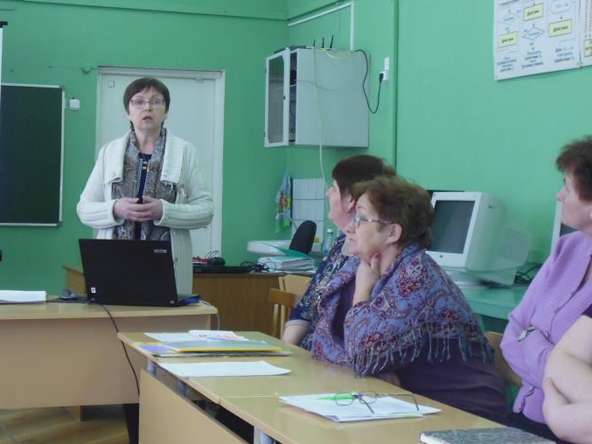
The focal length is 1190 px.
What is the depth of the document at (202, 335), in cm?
358.7
